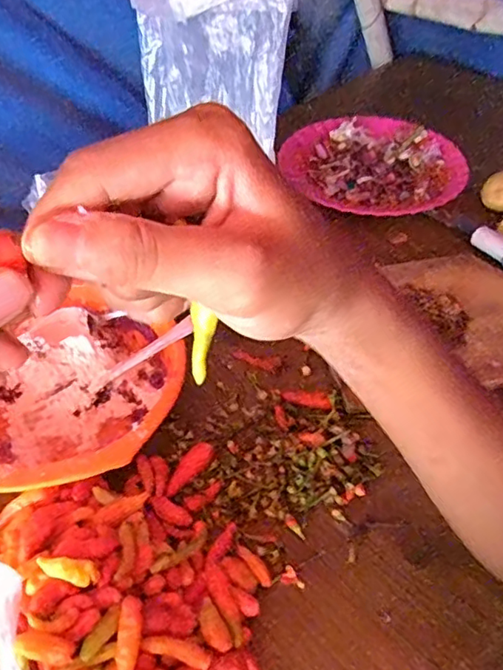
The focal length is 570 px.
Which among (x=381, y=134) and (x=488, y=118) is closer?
(x=381, y=134)

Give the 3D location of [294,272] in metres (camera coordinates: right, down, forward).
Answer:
(0.013, -0.020, 0.181)

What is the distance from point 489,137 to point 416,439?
36.29 inches

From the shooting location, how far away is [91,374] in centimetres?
46.3

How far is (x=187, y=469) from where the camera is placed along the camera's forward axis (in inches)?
16.78

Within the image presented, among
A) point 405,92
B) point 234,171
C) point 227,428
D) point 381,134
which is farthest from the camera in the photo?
point 405,92

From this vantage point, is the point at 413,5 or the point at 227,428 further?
the point at 413,5

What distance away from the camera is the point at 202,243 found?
164 millimetres

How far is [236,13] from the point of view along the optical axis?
18.01 inches

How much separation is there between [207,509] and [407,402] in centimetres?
20.7

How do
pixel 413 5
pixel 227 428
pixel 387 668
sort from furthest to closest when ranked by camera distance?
1. pixel 413 5
2. pixel 227 428
3. pixel 387 668

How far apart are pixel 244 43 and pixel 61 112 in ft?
1.280

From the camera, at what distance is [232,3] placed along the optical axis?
0.453 m

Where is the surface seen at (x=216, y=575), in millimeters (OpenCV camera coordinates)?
(-23, 155, 364)

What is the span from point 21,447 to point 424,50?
2.911 feet

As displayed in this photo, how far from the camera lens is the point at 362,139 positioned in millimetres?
736

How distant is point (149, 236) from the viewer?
0.160 metres

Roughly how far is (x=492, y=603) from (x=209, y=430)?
229 mm

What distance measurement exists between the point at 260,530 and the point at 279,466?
51mm

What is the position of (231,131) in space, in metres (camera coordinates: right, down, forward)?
(-0.006, -0.063, 0.176)

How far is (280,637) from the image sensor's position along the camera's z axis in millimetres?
353

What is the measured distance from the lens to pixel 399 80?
1.015 m

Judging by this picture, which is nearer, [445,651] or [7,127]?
[445,651]
